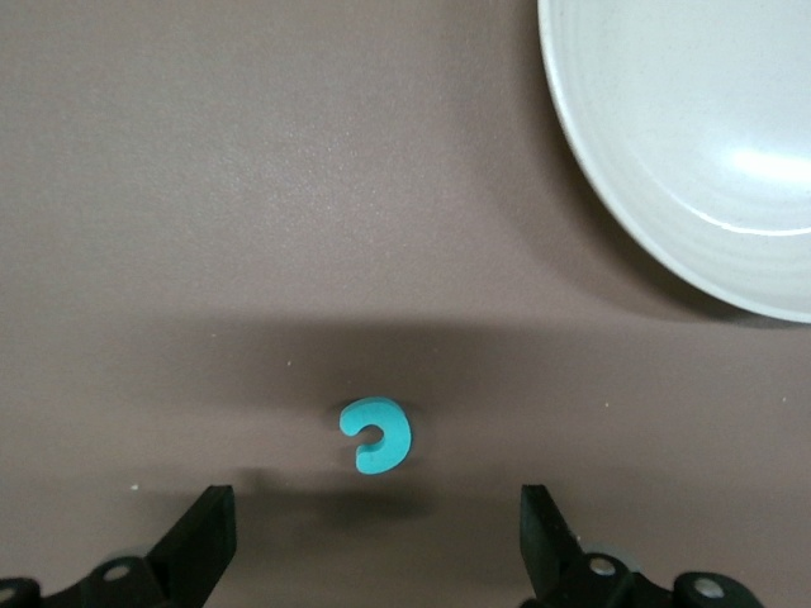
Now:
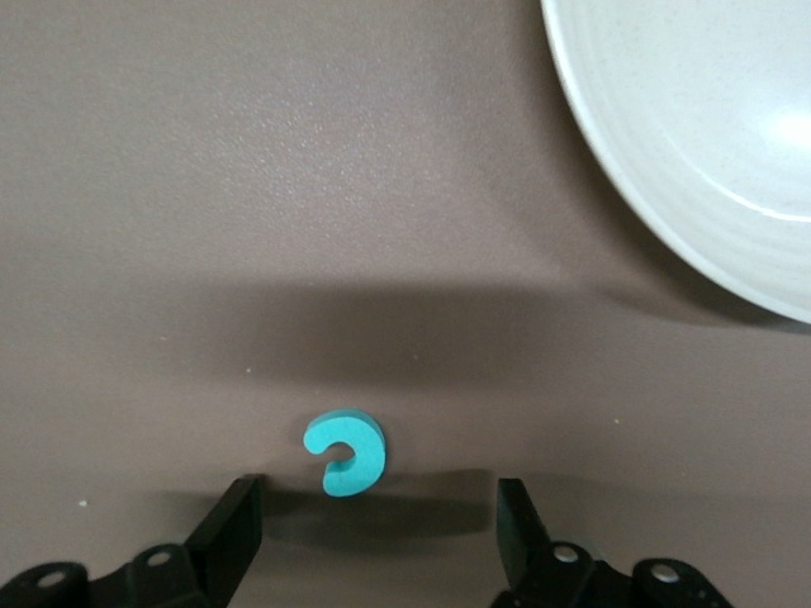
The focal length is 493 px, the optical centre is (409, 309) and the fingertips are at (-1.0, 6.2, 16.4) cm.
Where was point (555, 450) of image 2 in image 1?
[562, 441]
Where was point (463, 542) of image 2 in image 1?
[482, 525]
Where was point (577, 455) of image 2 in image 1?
[581, 445]
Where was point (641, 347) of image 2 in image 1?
[627, 341]
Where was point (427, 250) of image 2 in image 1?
[445, 257]
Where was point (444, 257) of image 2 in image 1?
[459, 264]
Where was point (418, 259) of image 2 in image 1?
[438, 265]
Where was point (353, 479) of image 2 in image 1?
[382, 458]
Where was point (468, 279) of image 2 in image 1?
[480, 282]
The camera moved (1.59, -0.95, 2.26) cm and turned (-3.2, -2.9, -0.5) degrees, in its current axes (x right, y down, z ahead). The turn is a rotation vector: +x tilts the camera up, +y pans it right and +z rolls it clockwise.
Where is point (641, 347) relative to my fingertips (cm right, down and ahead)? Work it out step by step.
In image 1: (627, 341)
Lens distortion: small
With the camera's turn undone = (627, 341) rotated by (3.2, 2.9, 0.5) degrees = (657, 316)
Shift in y = 316 - 347 = -31 px
Pixels from centre = 316 - 309 = 7 px
Depth = (focal length * move down - pixels from centre * move ahead) / shift = (493 * (-0.95) - 7 * 2.26) / (-31) = (-468.35 - 15.82) / (-31) = -484.17 / (-31) = 15.6 cm
Right of the camera = (x - centre x) * depth / focal length = (641 - 409) * 15.6 / 493 = 7.3 cm
Down from the camera = (y - centre y) * depth / focal length = (347 - 309) * 15.6 / 493 = 1.2 cm
From the fingertips = (right, down, depth) - fingertips = (7.3, 1.2, 15.6) - (-1.0, 6.2, 16.4) = (8.3, -5.0, -0.8) cm
Between the fingers? no
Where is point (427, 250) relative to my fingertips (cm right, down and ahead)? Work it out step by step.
In image 1: (445, 257)
Lens distortion: small
With the camera's turn undone = (445, 257) rotated by (3.2, 2.9, 0.5) degrees = (471, 229)
Shift in x = 471 - 427 = 44 px
Pixels from centre = 471 - 409 = 62 px
Depth = (focal length * move right - pixels from centre * move ahead) / shift = (493 * 1.59 - 62 * 2.26) / 44 = (783.87 - 140.12) / 44 = 643.75 / 44 = 14.6 cm
Right of the camera = (x - centre x) * depth / focal length = (427 - 409) * 14.6 / 493 = 0.5 cm
Down from the camera = (y - centre y) * depth / focal length = (250 - 309) * 14.6 / 493 = -1.7 cm
From the fingertips = (right, down, depth) - fingertips = (0.5, -1.7, 14.6) - (-1.0, 6.2, 16.4) = (1.5, -7.9, -1.8) cm
Between the fingers? no
